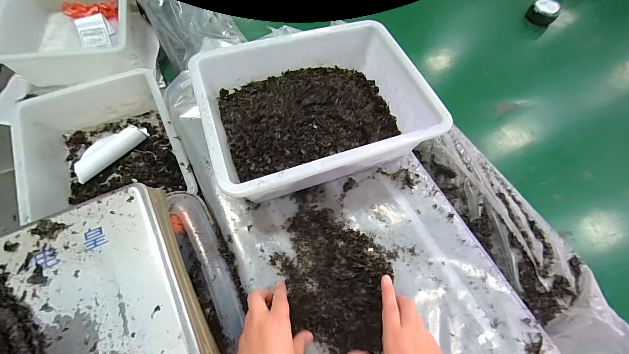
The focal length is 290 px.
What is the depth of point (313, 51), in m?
0.46
